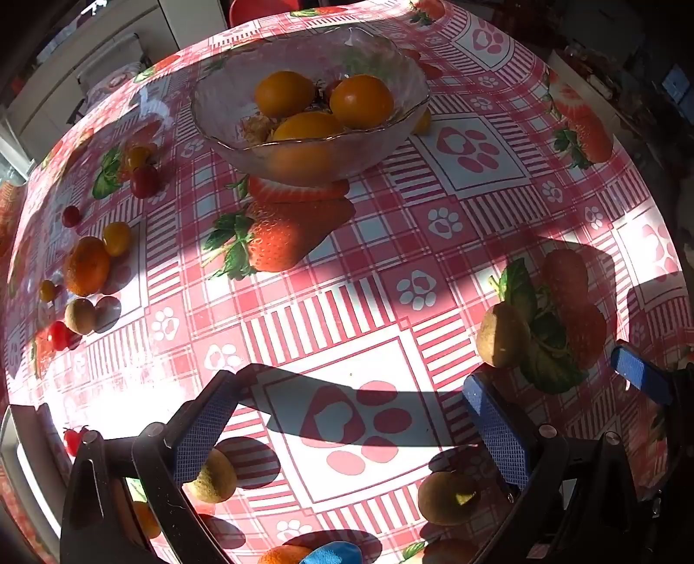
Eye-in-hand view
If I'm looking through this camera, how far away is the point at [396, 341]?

11.5 cm

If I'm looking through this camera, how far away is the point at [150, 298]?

12.0 cm

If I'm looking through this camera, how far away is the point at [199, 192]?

13.6 cm

